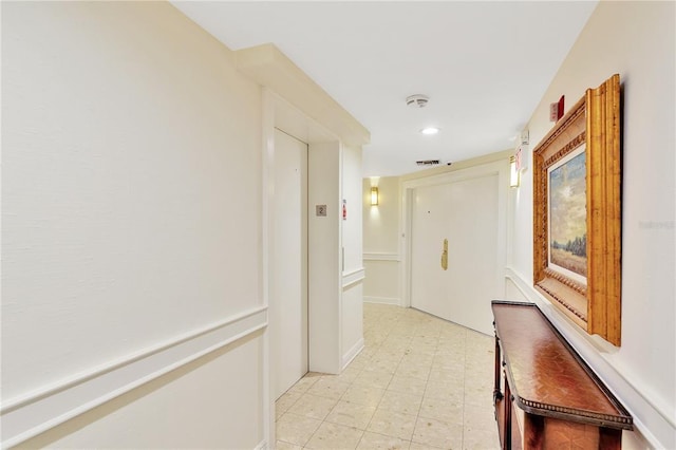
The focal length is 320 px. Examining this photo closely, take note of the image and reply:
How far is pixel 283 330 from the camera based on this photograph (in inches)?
106

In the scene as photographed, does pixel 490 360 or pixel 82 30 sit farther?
pixel 490 360

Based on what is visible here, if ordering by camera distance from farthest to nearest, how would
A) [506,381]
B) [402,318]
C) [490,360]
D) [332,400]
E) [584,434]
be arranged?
[402,318] > [490,360] > [332,400] > [506,381] > [584,434]

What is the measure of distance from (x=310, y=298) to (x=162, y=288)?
1.87 meters

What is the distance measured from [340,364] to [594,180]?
8.24 feet

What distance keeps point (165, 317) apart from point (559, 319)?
1.85 metres

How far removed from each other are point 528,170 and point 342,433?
7.67 ft

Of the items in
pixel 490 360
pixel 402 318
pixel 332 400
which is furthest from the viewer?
pixel 402 318

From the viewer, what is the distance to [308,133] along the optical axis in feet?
8.68

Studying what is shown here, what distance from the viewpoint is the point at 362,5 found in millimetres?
1278

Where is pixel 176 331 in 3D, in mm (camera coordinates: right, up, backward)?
(-648, -427, -1308)

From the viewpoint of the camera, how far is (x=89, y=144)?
100cm

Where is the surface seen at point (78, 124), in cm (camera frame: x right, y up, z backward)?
(-78, 30, -98)

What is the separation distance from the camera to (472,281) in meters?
4.19

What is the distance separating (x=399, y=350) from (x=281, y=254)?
181cm

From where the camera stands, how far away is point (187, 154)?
135cm

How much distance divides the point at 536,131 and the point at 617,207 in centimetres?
157

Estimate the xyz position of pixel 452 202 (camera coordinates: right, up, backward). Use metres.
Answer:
(1.61, 0.32, -4.55)

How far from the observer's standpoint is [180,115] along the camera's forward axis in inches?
51.6

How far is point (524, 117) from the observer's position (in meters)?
2.53

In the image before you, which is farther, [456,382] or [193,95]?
[456,382]

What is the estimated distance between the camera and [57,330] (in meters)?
0.93

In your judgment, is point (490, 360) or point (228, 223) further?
point (490, 360)
